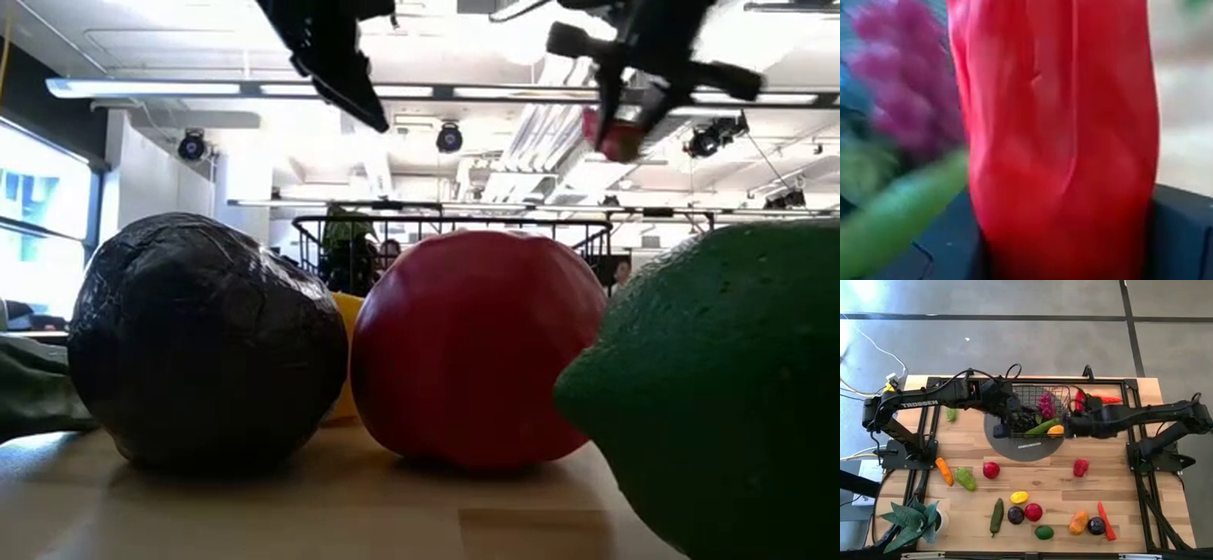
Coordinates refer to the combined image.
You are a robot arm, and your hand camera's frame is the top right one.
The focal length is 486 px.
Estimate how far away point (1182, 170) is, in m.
0.303
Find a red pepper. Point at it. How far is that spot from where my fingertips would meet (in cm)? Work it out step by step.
Where the fingertips would meet: pixel (1049, 199), depth ≈ 10.9 cm
Red pepper: pixel (1047, 100), depth ≈ 7.4 cm
Ahead = object depth - fingertip depth = 7.4 - 10.9 = -3.5 cm
Right of the fingertips ≈ -0.4 cm
Down from the fingertips ≈ -2.1 cm
Straight-line distance = √(ahead² + right² + down²) = √((-3.5)² + (-0.4)² + (-2.1)²) = 4.1 cm
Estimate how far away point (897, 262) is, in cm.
6.6
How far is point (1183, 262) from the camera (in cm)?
6.8
